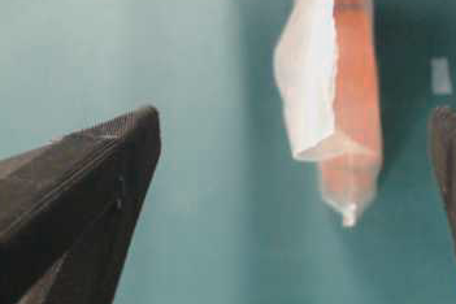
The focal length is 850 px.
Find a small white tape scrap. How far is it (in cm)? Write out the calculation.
Location: (441, 74)
Edges: (440, 57), (442, 95)
Apparent span = sqrt((442 - 440)**2 + (95 - 57)**2) = 38 px
Actual span ~ 1.9 cm
Depth = focal length * actual span / apparent span = 850 * 1.9 / 38 = 42.5 cm
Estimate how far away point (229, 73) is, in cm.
42.8
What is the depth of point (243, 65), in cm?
42.8
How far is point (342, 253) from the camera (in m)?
0.400
